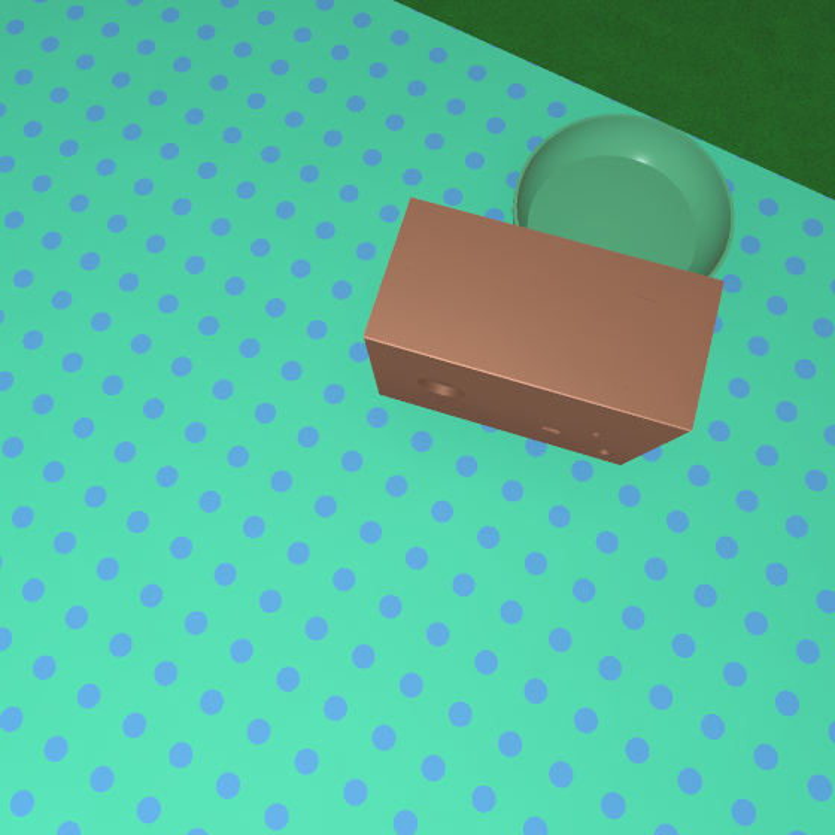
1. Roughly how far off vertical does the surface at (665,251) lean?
90 degrees
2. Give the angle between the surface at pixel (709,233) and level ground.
58 degrees
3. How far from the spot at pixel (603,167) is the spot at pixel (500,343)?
161 mm
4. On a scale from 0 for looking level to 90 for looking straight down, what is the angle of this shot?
77 degrees
